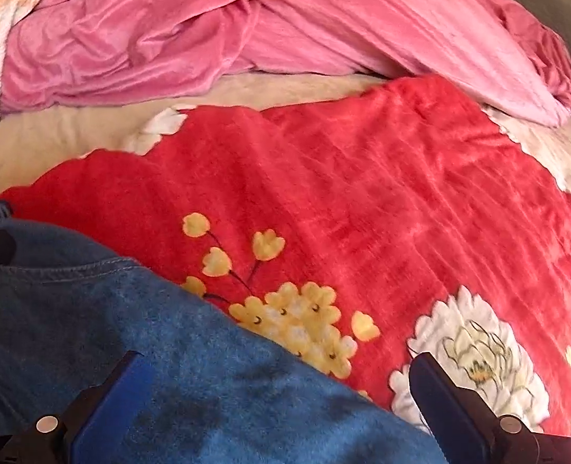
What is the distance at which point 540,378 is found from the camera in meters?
0.136

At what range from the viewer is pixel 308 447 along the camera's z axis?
0.104 meters

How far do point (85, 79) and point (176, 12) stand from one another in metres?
0.144

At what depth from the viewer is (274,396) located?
11.3 cm

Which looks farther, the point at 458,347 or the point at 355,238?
the point at 355,238

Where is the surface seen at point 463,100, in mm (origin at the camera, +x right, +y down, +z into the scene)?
(248, -190, 380)

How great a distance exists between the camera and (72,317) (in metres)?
0.112

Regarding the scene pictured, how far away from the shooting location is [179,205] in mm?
188

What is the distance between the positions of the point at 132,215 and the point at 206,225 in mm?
51

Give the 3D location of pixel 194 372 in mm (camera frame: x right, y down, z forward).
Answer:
(-35, 53, 112)

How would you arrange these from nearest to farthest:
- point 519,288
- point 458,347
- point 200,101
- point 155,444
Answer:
point 155,444, point 458,347, point 519,288, point 200,101

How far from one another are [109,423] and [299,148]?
23.2 centimetres

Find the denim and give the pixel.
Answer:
(256, 447)

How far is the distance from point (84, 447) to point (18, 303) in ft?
0.317

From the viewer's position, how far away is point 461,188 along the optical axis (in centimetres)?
27.6

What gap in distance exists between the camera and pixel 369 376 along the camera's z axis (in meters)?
0.139

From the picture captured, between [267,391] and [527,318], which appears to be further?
[527,318]

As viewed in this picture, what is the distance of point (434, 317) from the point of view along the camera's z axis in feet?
0.515
